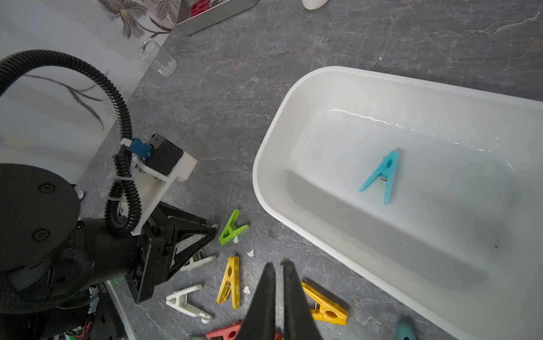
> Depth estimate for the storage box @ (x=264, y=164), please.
About 224 millimetres.
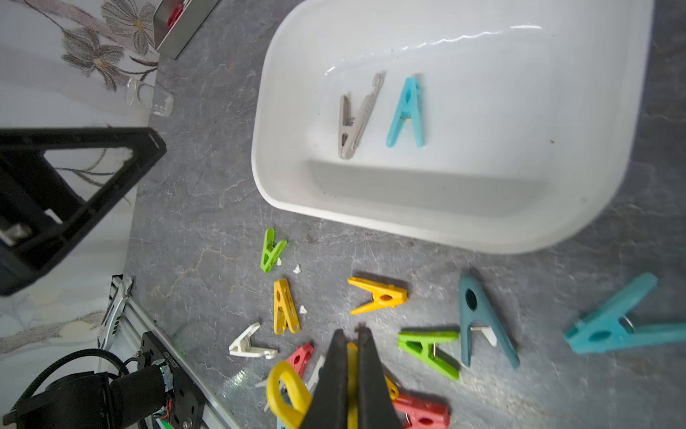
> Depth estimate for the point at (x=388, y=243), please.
About 217 millimetres.
